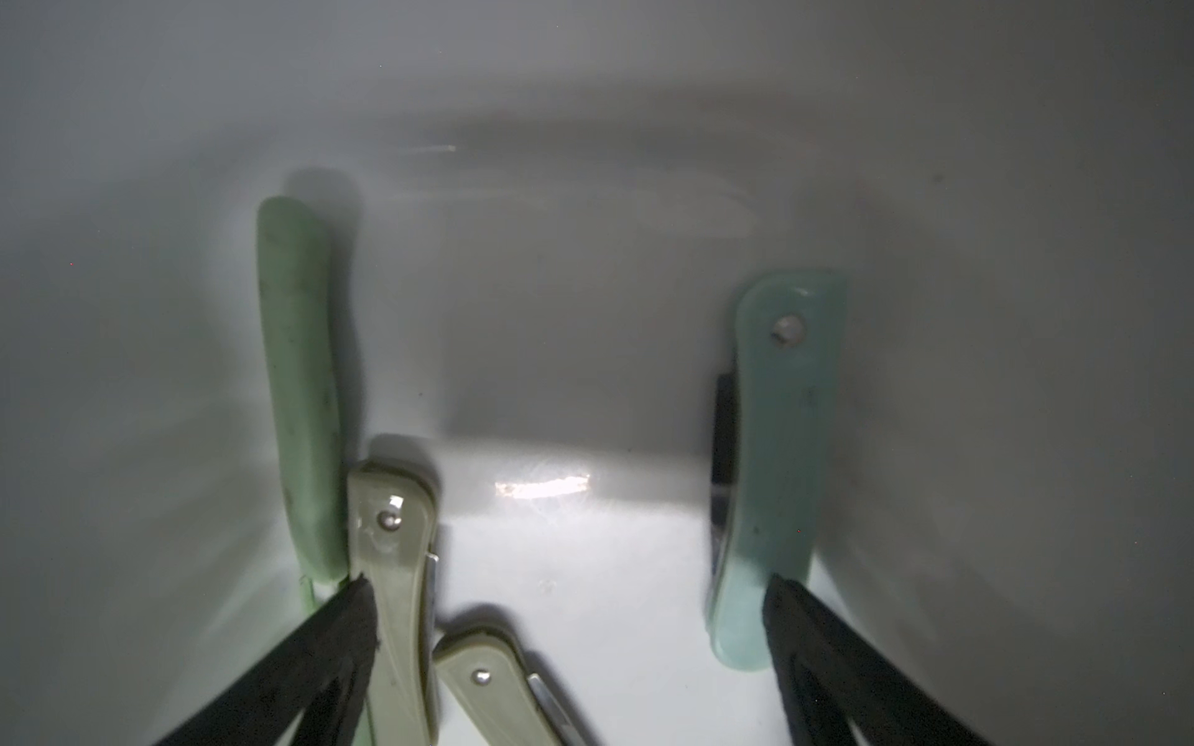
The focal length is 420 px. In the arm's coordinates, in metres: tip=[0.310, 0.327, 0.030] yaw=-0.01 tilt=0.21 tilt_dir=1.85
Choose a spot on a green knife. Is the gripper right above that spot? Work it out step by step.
Green knife: pixel (297, 387)
Spot straight below the gripper: (585, 544)
Gap right in the picture: about -0.066 m
Gap up in the picture: about 0.043 m
Picture right, in the arm's axes = (cos(yaw), sin(yaw)) = (cos(-0.01), sin(-0.01)) = (1.000, -0.010)
Picture up, in the arm's axes = (-sin(yaw), cos(yaw)) = (0.010, 1.000)
Move = gap right * picture right + gap up * picture up = -0.066 * (1.000, -0.010) + 0.043 * (0.010, 1.000) = (-0.066, 0.044) m
Target = tip + move = (0.310, 0.327) + (-0.066, 0.044) = (0.244, 0.371) m
Distance to move = sqrt((-0.066)^2 + 0.044^2) = 0.079 m
Lined up (within 0.02 m)? 0.079 >= 0.02, so no
